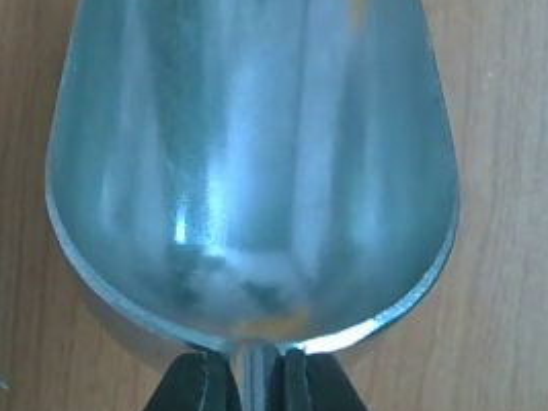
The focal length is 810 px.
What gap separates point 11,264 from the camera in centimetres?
23.5

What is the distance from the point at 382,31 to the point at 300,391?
0.168 feet

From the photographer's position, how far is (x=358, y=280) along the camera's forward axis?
0.104 m

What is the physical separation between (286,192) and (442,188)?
22mm

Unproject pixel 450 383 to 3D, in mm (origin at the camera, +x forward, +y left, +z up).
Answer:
(234, -49, -49)

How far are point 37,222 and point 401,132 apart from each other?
153 millimetres

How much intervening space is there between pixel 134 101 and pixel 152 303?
0.084 ft

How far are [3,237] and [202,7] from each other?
15.2 centimetres

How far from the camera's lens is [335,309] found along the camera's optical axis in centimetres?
10.2

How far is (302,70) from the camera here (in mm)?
105

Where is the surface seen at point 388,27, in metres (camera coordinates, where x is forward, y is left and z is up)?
(0.109, -0.016, 0.024)

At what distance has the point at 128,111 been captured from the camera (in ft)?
0.337

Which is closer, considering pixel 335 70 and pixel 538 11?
pixel 335 70

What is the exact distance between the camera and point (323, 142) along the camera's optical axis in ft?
0.345

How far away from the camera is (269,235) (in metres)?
0.102

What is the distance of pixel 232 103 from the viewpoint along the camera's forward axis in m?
0.103

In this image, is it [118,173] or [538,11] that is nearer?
[118,173]

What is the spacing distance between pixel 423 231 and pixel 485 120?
132 millimetres

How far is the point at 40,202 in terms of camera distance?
23.4cm

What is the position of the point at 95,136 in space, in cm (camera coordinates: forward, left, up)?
(10.4, 2.3, 0.9)
